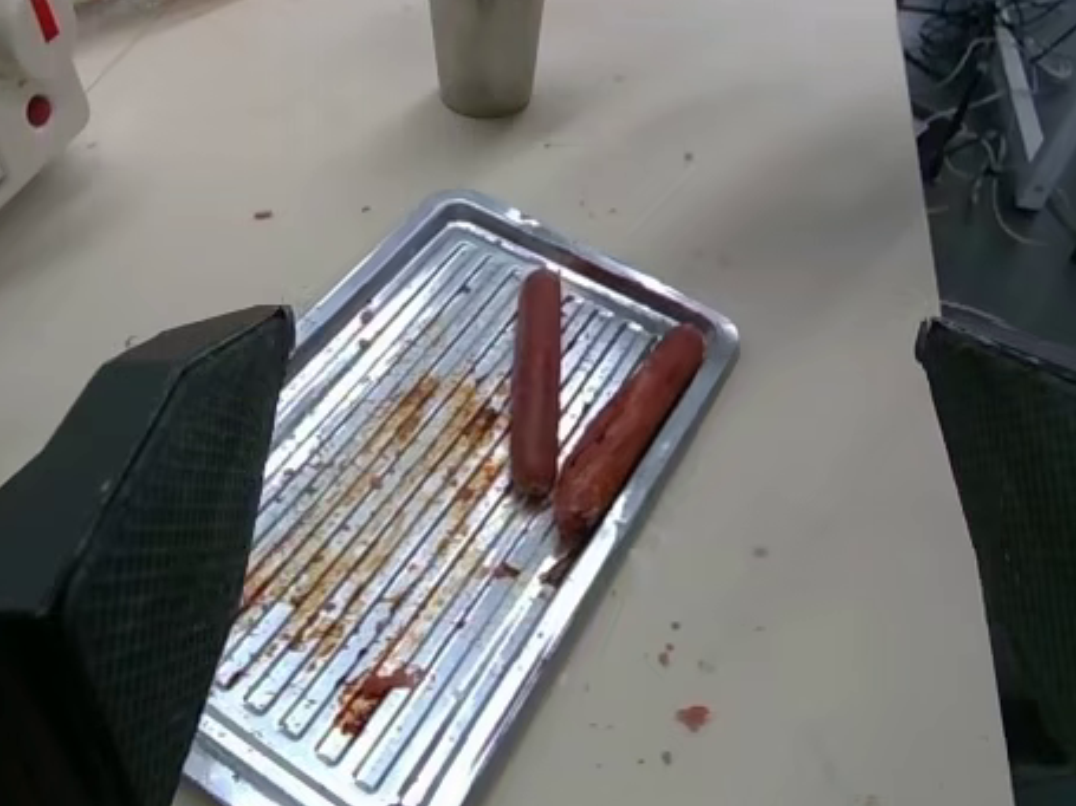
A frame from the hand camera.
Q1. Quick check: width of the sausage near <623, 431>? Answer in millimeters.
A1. Approx. 21 mm

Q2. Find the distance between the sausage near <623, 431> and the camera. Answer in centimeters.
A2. Approx. 31.1 cm

